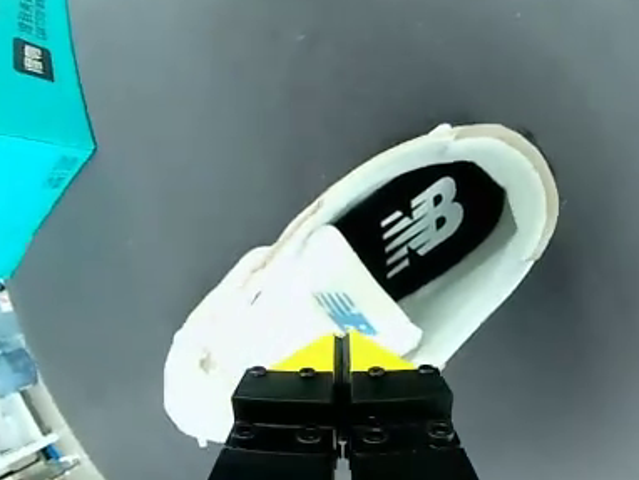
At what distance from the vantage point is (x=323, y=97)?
230 millimetres

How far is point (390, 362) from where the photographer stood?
9.5 cm

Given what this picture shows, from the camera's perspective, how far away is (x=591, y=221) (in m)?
0.187

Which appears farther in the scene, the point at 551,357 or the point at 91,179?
the point at 91,179

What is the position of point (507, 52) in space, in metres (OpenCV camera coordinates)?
(0.129, -0.126, 0.192)

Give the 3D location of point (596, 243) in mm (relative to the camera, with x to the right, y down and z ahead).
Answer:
(187, 8, 187)

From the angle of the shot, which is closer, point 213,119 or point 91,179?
point 213,119

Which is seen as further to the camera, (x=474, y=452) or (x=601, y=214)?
(x=474, y=452)

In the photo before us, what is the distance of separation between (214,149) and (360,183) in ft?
0.513

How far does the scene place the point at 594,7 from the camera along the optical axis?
0.165 m

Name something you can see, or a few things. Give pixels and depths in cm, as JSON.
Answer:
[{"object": "dark insole", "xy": [454, 198], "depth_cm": 17.1}]

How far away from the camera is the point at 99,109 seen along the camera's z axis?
293 mm

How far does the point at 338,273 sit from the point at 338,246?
0.010 meters

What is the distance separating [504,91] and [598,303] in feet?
0.539

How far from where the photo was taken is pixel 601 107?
177mm

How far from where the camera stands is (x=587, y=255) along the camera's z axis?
0.623ft

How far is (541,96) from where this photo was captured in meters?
0.189

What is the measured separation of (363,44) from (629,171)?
0.216 meters
